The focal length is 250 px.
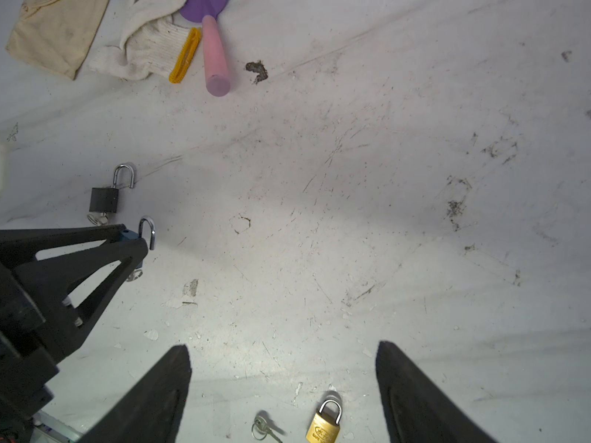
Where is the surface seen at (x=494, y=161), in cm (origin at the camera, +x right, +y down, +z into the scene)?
(18.7, -5.3, 24.7)

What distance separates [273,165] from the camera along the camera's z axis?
0.273m

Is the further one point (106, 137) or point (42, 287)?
point (106, 137)

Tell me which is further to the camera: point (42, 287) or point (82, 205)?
point (82, 205)

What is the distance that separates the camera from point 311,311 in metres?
0.255

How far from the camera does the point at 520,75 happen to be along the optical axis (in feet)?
0.820

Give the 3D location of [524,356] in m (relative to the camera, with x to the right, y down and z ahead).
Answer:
(0.196, 0.109, 0.231)

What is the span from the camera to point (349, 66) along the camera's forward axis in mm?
272

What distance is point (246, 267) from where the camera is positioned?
0.267 m

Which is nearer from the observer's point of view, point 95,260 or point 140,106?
point 95,260

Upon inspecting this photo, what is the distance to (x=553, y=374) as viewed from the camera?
22.8 centimetres

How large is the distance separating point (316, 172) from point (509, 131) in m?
0.184

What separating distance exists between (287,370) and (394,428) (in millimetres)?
189

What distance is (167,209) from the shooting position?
0.937 ft

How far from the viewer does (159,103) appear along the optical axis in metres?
0.299

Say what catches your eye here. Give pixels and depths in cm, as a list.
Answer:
- loose silver key [261, 425]: 25.0 cm
- purple trowel [215, 57]: 25.7 cm
- brass padlock [325, 425]: 23.5 cm

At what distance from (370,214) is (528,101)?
177 mm

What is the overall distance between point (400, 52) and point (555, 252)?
0.228 meters
